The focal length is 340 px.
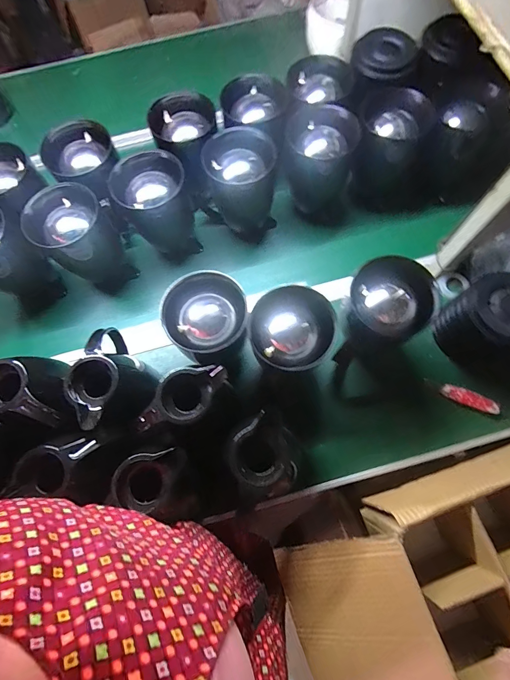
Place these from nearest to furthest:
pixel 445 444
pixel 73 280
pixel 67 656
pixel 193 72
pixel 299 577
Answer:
pixel 67 656 < pixel 299 577 < pixel 445 444 < pixel 73 280 < pixel 193 72

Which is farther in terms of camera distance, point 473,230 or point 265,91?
point 265,91

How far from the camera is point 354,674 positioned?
1.615 feet

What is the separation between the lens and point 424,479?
23.72 inches

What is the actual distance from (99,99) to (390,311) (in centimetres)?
98.2

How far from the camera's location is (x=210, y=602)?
25.4 cm

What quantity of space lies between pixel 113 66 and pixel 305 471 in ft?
3.502

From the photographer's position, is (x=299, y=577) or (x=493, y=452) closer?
(x=299, y=577)

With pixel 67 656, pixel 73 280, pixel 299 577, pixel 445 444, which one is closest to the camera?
pixel 67 656

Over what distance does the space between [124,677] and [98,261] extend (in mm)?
644

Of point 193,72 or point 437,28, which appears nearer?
point 437,28

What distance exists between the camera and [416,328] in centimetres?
51.9

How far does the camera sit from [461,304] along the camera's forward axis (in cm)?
59.1

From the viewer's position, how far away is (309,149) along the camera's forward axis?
629 mm

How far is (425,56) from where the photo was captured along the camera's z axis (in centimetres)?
64.2

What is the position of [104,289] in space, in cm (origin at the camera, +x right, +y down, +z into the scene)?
(-31.7, -10.5, 70.9)

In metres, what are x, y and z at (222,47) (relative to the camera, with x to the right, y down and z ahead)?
(-0.082, -0.741, 0.856)

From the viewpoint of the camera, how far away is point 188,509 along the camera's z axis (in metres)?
0.516

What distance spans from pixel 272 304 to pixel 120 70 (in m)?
0.823

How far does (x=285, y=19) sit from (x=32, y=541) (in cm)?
118.7

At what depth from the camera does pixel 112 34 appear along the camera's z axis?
1.219 metres

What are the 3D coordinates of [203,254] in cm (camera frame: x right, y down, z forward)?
(-11.3, -18.8, 74.5)

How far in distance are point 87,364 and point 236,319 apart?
0.228 metres
